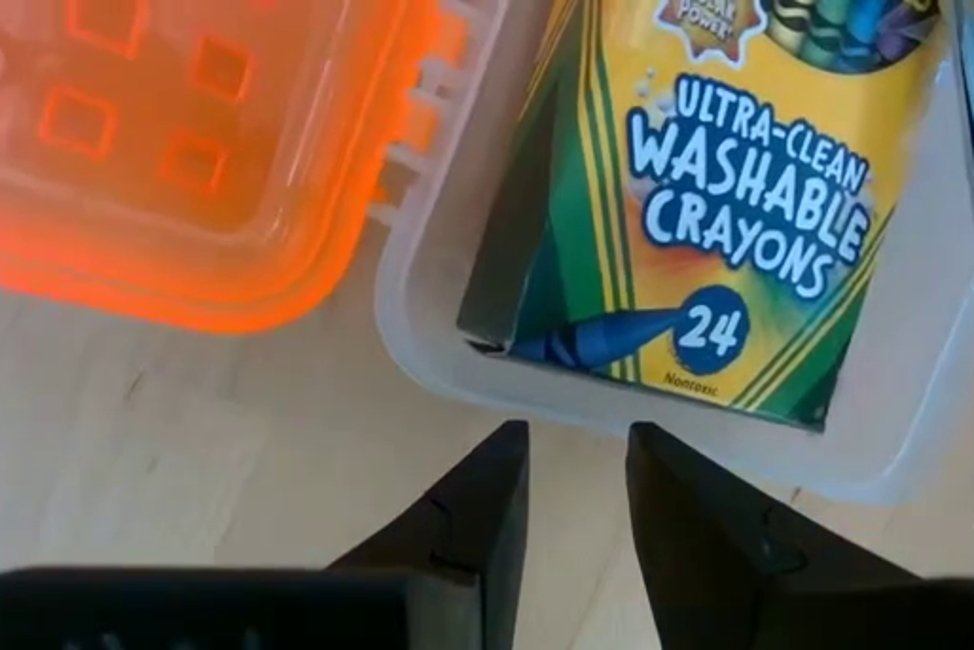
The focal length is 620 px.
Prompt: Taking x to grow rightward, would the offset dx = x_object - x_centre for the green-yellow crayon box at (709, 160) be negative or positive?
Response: positive

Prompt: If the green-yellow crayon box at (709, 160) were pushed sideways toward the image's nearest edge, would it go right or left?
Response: right

